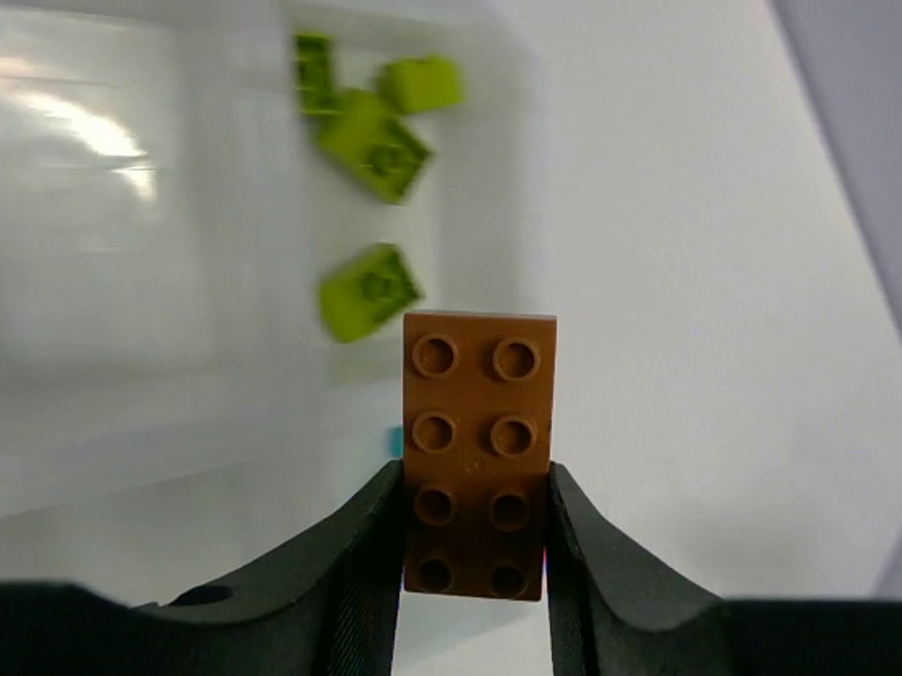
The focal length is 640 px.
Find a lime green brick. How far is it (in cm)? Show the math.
Pixel: (370, 288)
Edges: (347, 264), (386, 323)
Size in the image = sqrt((386 - 347)^2 + (323 - 264)^2) = 71 px
True size ≈ 3.5 cm
Depth = focal length * true size / size in the image = 640 * 3.5 / 71 = 31.5 cm
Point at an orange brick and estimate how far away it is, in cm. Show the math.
Pixel: (480, 370)
Edges: (466, 595), (481, 314)
Size in the image = sqrt((481 - 466)^2 + (595 - 314)^2) = 281 px
True size ≈ 5.9 cm
Depth = focal length * true size / size in the image = 640 * 5.9 / 281 = 13.4 cm
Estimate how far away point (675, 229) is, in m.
0.466
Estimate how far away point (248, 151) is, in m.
0.219
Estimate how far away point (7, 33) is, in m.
0.232
